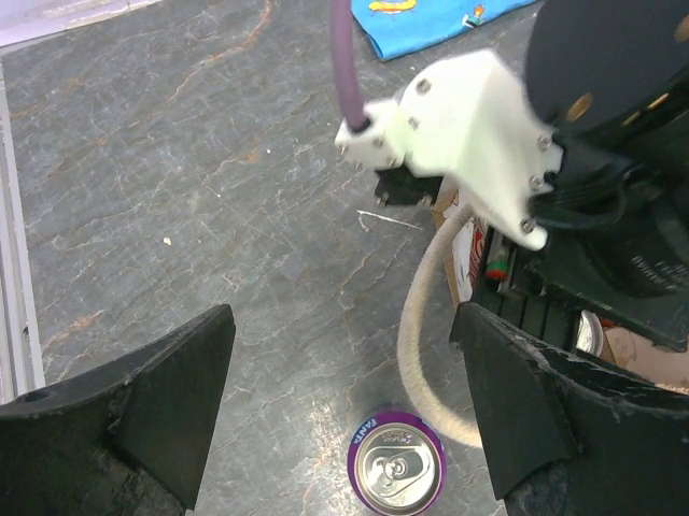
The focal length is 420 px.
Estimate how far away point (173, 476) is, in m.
0.098
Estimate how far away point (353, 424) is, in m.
0.375
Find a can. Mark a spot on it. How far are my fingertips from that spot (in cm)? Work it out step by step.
Where the fingertips would meet: at (344, 311), depth ≈ 14.9 cm
Can: at (395, 457), depth ≈ 26.1 cm
Forward = object depth - fingertip depth = 26.1 - 14.9 = 11.2 cm
Right of the fingertips ≈ 3.0 cm
Down from the fingertips ≈ 10.6 cm
Distance = √(forward² + right² + down²) = √(11.2² + 3.0² + 10.6²) = 15.7 cm
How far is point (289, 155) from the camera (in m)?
0.457
